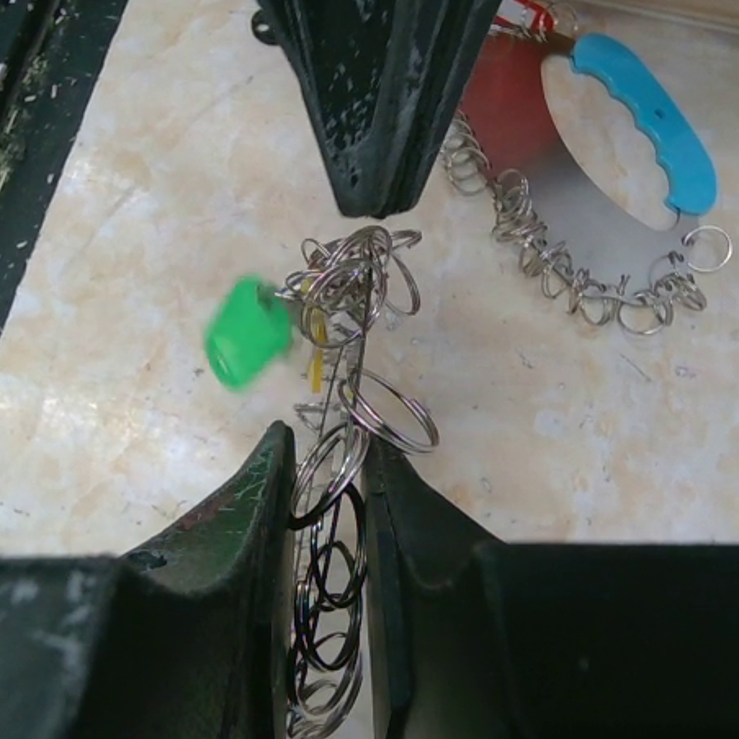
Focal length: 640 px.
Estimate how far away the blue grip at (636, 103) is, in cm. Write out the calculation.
Real size ≈ 11.6 cm
Edges: (589, 34), (709, 209)
Apparent size = √((709 - 589)² + (209 - 34)²) = 212 px
Depth = focal length × real size / apparent size = 640 × 11.6 / 212 = 35.0 cm
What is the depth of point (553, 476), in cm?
28.8
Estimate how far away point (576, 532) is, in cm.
28.4
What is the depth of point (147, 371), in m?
0.276
